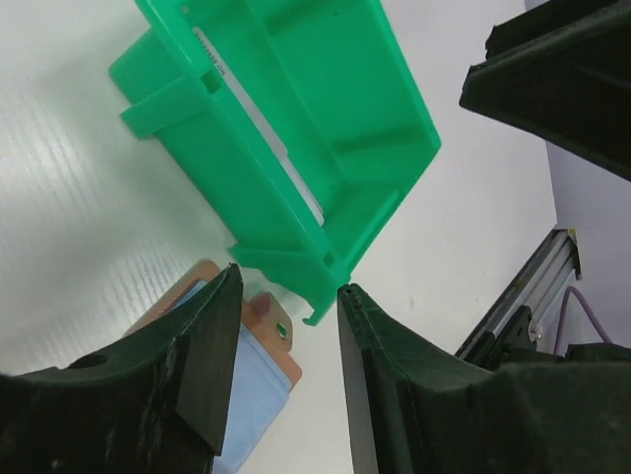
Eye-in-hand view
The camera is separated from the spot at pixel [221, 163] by 0.19 metres.
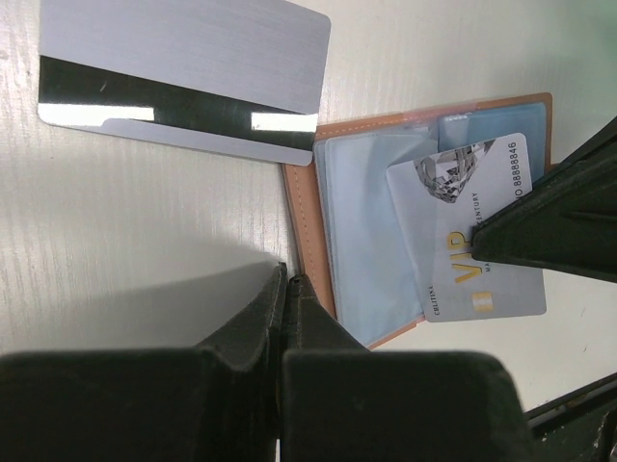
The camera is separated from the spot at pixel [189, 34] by 0.12 metres.
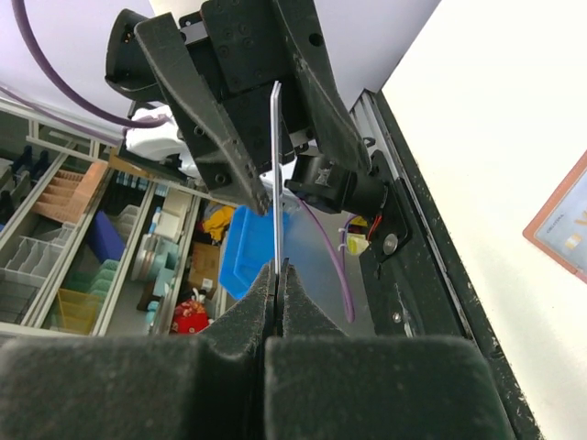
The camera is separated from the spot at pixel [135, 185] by 2.72 metres.
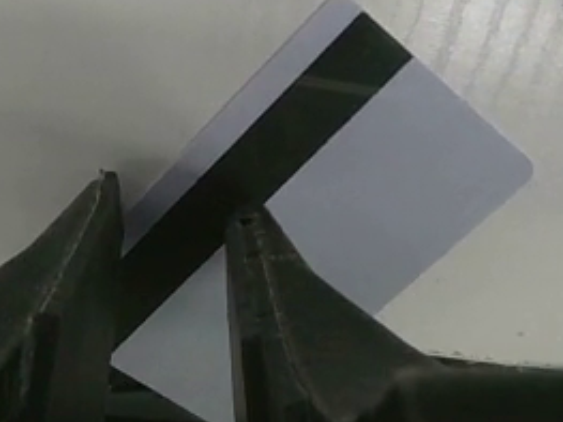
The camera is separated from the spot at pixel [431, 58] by 0.14 metres.
